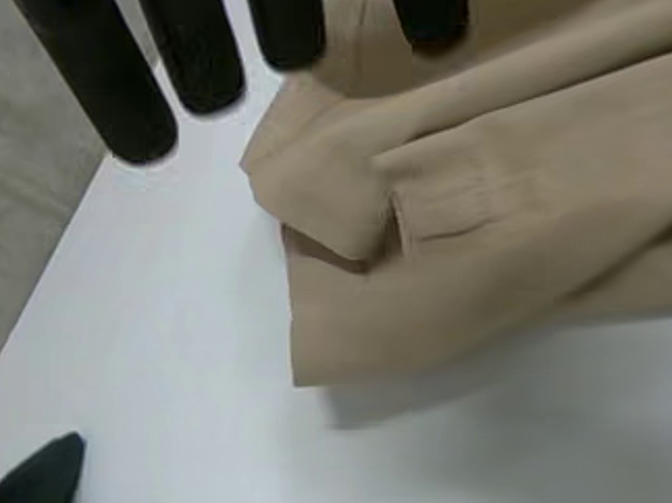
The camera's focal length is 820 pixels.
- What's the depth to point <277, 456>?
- It's 32.9 centimetres away.
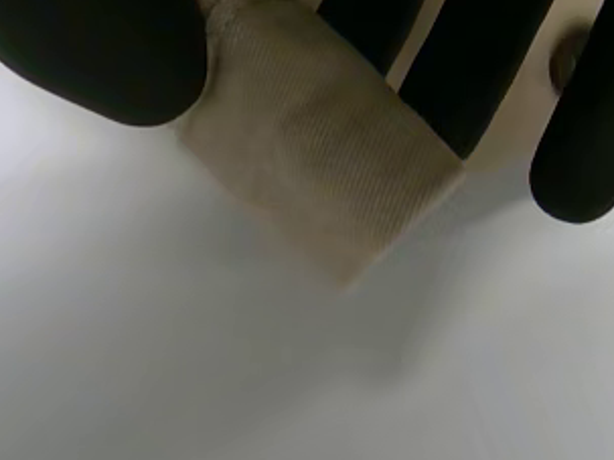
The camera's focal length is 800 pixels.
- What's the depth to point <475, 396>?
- It's 20.1 centimetres away.
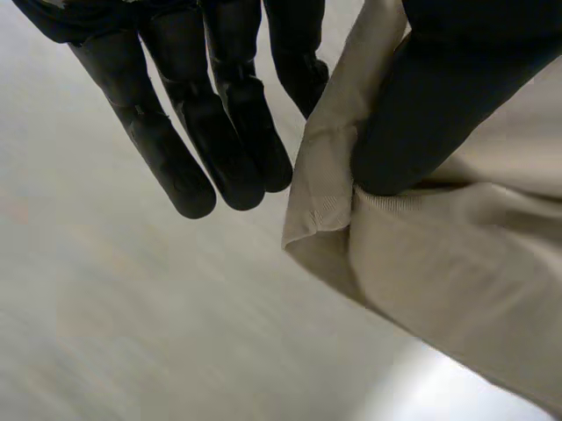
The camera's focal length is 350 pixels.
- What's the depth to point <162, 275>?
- It's 49.1 centimetres away.
